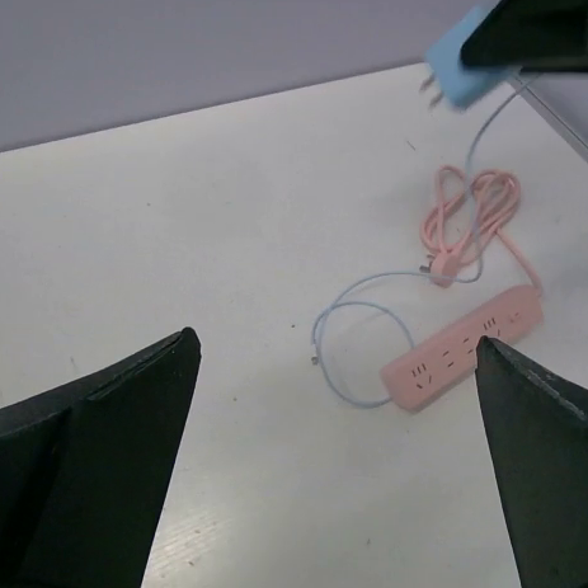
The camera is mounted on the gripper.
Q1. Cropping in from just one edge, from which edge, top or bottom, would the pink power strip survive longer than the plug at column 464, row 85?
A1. Top.

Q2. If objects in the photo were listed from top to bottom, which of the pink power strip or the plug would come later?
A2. The pink power strip.

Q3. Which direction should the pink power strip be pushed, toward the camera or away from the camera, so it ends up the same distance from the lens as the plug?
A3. Toward the camera.

